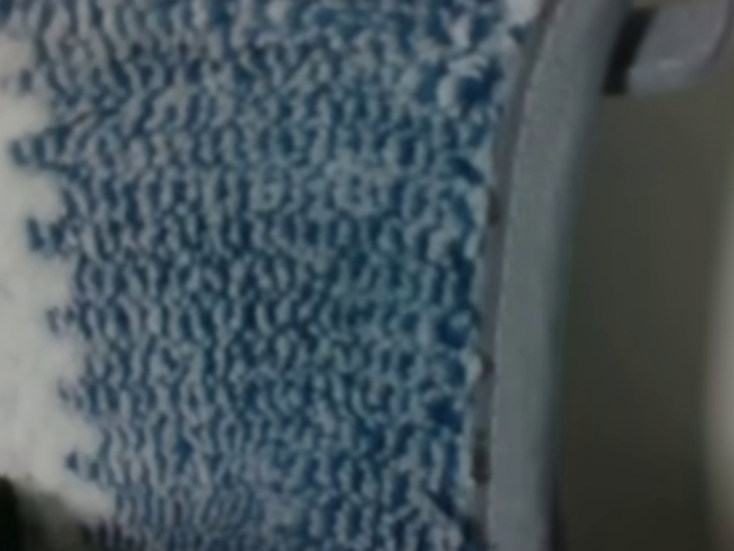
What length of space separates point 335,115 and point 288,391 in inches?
1.05

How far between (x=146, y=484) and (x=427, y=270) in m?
0.038

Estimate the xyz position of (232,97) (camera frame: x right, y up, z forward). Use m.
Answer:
(-0.013, 0.017, 0.094)

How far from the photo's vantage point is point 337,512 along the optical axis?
0.311 ft

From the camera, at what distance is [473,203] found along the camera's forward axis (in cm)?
8.9

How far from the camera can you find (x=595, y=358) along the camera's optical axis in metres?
0.130

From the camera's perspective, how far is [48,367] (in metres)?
0.104

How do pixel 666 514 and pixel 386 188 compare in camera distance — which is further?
pixel 666 514

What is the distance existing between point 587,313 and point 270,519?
5.3 cm

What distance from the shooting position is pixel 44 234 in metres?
0.100

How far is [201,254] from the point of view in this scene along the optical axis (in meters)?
0.097

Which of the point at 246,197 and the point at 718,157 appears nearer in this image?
the point at 246,197

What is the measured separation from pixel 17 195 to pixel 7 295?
0.011m

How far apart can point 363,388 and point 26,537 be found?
0.043m

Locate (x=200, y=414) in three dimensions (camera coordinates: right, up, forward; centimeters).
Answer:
(-1.7, -1.4, 10.0)

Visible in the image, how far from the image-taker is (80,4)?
0.093 m

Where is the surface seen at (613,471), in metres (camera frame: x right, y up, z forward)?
(0.033, -0.026, 0.131)

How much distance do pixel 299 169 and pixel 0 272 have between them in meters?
0.034

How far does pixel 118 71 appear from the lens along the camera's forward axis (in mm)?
96

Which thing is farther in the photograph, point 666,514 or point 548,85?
point 666,514

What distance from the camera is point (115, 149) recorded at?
9.7 cm
